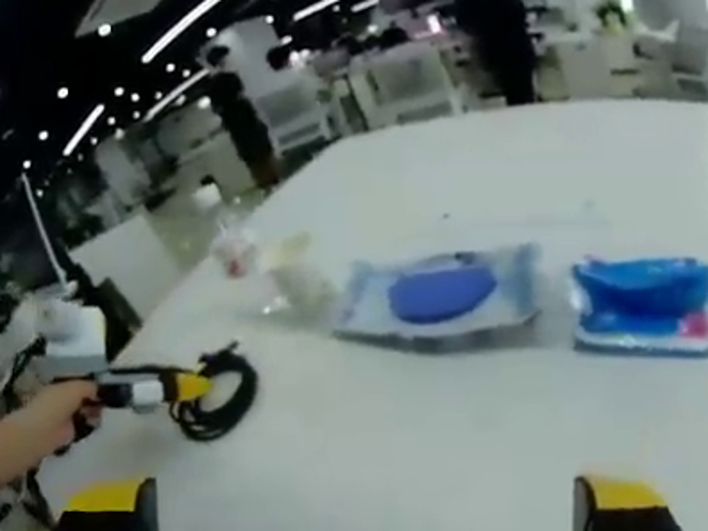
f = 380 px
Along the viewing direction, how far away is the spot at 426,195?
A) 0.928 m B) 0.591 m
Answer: B
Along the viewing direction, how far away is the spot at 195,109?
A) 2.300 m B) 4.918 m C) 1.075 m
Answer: B
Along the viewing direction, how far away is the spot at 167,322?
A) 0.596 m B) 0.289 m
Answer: A
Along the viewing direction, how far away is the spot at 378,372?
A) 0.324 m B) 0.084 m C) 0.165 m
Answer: A
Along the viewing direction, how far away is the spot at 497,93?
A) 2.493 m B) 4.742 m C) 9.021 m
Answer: A
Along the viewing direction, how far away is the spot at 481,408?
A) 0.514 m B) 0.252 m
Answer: B
